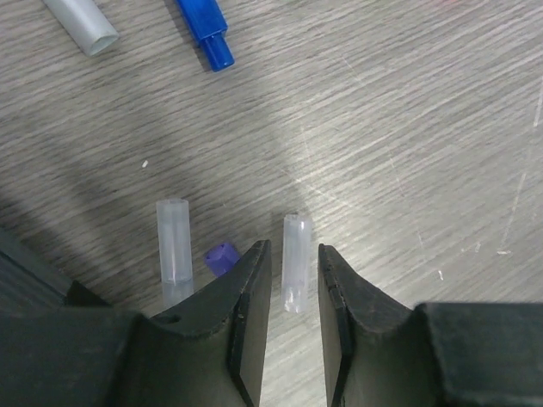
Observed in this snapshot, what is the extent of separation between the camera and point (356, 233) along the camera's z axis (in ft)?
0.549

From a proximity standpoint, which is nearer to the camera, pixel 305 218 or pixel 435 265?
pixel 305 218

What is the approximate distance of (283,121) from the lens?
151mm

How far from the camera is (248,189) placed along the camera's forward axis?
15.3 centimetres

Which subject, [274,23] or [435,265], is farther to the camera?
[435,265]

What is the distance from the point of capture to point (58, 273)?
12.9cm

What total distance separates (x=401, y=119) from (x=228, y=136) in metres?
0.077

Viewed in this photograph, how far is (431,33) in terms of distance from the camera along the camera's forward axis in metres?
0.158

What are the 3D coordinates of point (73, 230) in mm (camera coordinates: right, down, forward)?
(-72, 10, 141)

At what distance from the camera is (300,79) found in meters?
0.150

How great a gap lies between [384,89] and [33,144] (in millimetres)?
136

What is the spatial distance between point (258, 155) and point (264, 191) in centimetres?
1.5

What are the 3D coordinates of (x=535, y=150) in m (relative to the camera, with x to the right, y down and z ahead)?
(0.137, -0.028, 0.182)

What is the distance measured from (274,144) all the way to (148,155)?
0.160 feet

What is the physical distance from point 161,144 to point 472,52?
0.471 feet

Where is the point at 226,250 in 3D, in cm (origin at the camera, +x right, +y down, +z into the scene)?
(-1.7, 1.9, 14.9)

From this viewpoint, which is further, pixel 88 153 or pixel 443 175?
pixel 443 175

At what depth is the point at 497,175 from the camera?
0.589ft

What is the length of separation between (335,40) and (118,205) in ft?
0.350

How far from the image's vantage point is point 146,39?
135 mm

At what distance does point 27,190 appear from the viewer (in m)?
0.136
